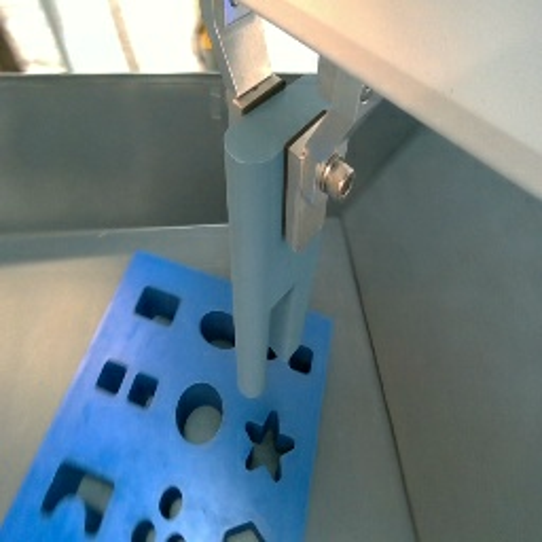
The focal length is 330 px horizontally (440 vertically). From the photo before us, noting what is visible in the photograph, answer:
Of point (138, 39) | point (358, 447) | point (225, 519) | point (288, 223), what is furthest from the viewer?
point (138, 39)

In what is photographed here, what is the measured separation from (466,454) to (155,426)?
281 millimetres

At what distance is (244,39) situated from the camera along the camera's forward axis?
0.12 meters

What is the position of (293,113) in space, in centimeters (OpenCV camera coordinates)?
(1.1, -4.7, 13.0)

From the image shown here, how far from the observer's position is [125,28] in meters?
0.40

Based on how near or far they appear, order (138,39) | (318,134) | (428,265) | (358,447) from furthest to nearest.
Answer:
1. (138,39)
2. (428,265)
3. (358,447)
4. (318,134)

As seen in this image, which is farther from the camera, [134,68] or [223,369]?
[134,68]

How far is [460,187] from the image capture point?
365 mm

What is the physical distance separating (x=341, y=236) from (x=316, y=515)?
0.27 m

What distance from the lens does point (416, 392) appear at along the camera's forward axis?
1.128 feet

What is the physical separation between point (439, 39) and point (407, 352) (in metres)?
0.34

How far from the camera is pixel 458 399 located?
1.027 ft

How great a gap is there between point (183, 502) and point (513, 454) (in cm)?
27.6

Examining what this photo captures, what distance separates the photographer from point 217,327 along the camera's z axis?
36.9cm

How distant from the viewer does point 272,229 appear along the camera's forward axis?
0.462 ft

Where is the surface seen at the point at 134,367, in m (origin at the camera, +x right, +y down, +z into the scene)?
(-0.125, 0.070, 0.317)

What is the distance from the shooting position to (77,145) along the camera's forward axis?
0.39 meters

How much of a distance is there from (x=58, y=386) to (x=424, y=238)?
42.6 cm

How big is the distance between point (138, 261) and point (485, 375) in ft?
1.19

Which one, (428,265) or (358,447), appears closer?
(358,447)

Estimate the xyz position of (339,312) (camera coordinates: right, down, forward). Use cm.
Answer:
(9.5, 3.9, 41.7)

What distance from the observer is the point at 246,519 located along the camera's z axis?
0.874ft

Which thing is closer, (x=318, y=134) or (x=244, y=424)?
(x=318, y=134)
